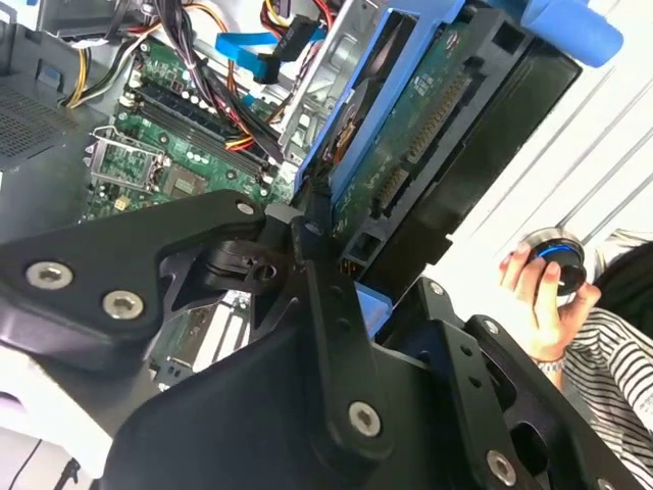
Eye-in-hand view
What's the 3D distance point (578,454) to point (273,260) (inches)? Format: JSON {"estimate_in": 3.1}
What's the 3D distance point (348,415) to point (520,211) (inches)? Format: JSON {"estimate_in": 17.7}
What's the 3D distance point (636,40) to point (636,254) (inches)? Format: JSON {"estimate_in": 19.0}
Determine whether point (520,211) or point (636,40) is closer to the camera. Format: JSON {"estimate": "point (636,40)"}
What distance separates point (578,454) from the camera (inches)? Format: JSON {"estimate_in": 3.2}
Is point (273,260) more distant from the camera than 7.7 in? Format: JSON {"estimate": false}
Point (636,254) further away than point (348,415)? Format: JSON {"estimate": true}
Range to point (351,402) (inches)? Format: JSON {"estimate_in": 2.5}
